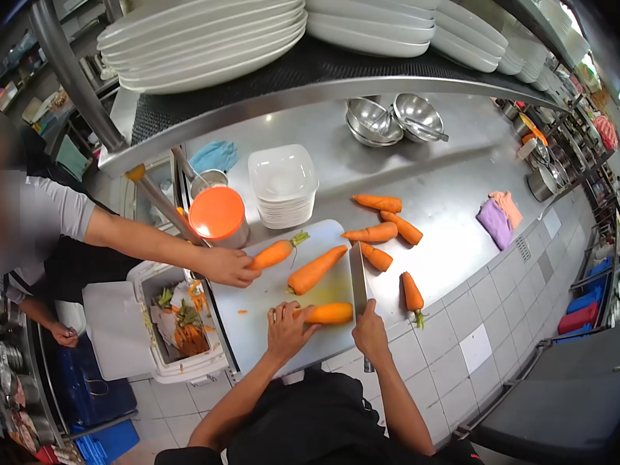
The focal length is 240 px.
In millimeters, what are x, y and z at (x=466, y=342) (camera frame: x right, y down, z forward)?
(1136, 768, 1305)

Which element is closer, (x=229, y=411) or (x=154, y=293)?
(x=229, y=411)

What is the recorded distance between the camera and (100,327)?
1.736 ft

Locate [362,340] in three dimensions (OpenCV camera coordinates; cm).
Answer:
(11.2, 22.3, 45.3)

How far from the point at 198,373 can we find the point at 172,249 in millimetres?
497

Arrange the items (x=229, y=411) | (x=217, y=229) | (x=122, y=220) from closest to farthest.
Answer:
(x=229, y=411)
(x=122, y=220)
(x=217, y=229)

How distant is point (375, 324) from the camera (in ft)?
1.53

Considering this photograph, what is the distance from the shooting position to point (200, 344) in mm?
830

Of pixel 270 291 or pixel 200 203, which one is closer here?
pixel 200 203

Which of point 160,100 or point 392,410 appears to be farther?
point 392,410

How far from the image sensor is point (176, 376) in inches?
25.32

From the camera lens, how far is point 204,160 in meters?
0.77

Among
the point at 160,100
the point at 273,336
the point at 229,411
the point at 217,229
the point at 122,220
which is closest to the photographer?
the point at 160,100

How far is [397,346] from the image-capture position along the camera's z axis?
1326 mm

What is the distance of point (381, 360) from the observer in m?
0.41

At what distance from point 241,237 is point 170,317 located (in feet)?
1.83

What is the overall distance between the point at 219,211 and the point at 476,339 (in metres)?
1.85

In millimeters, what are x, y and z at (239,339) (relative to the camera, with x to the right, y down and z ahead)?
(-178, 272, 544)

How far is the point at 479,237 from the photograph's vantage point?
2.352 ft

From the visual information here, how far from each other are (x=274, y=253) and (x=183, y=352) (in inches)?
26.59

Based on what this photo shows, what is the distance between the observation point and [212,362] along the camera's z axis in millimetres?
672

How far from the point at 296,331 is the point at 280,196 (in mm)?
304

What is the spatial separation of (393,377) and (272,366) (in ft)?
0.83
